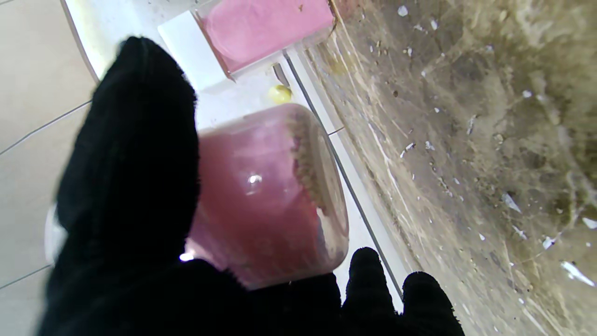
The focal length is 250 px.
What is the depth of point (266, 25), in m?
0.209
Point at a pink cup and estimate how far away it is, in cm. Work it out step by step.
Position in the image: (266, 196)
Opposite edges: (241, 117), (279, 283)
Span in pixels = sqrt((279 - 241)^2 + (283 - 117)^2) = 170 px
True span: about 6.2 cm
Distance from the camera = focal length * true span / span in pixels = 250 * 6.2 / 170 = 9.1 cm
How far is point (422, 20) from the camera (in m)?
0.119
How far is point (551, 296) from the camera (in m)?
0.124
